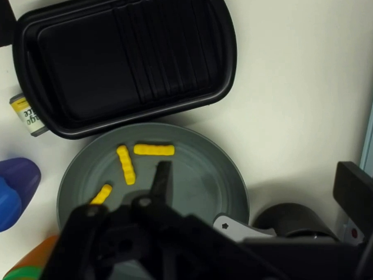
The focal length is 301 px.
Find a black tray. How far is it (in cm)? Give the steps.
Location: (86, 74)
Endpoints: (19, 83), (233, 27)
Apparent size = √((233 - 19)² + (83 - 27)²) = 221 px
Actual size ≈ 26.2 cm
Depth = focal length × actual size / apparent size = 301 × 26.2 / 221 = 35.7 cm
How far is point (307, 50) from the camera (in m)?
0.388
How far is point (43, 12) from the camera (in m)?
0.345
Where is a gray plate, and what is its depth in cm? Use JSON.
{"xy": [195, 179], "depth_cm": 42.3}
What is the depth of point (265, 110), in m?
0.407
